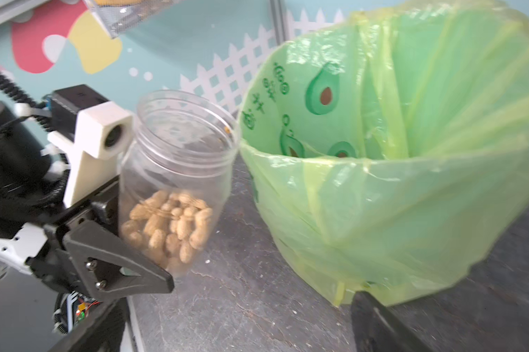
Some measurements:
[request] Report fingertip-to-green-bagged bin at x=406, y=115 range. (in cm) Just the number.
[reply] 32.2
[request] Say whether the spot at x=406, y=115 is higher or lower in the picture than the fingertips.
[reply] higher
